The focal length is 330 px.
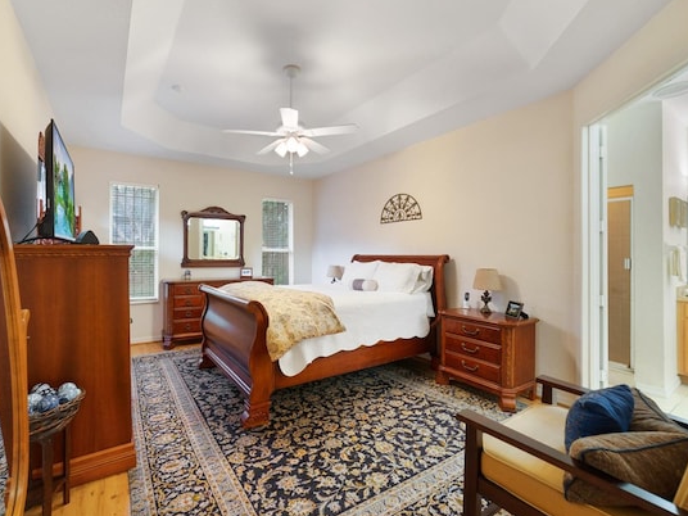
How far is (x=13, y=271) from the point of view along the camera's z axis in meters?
1.17

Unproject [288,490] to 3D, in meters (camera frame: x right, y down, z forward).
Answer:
(-0.30, 1.24, 1.75)

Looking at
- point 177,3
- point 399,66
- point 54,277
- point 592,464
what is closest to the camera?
point 592,464

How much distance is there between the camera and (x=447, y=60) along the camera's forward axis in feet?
9.84

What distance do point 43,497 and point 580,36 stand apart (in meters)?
3.97

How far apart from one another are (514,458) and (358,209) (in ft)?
13.7

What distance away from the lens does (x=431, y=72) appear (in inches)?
125

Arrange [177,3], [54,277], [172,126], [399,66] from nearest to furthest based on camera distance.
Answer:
[54,277] < [177,3] < [399,66] < [172,126]

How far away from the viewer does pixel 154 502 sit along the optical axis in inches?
63.7

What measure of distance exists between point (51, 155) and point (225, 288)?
1.97 meters

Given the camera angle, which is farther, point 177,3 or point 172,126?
point 172,126

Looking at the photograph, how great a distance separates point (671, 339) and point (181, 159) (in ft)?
19.7

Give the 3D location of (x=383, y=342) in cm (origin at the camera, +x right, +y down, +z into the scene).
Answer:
(37, 82, 329)

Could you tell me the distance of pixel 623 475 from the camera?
3.35 ft

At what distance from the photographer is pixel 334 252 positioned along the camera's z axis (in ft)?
18.7

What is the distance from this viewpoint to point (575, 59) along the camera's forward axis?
2.53 metres

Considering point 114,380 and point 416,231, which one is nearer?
point 114,380

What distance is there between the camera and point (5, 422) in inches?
42.9

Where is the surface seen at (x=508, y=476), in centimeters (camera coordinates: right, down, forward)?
(62, 83, 131)

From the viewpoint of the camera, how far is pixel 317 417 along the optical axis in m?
2.55

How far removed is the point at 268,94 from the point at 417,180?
2.03m

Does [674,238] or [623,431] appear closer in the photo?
[623,431]

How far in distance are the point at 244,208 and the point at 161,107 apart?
197 cm
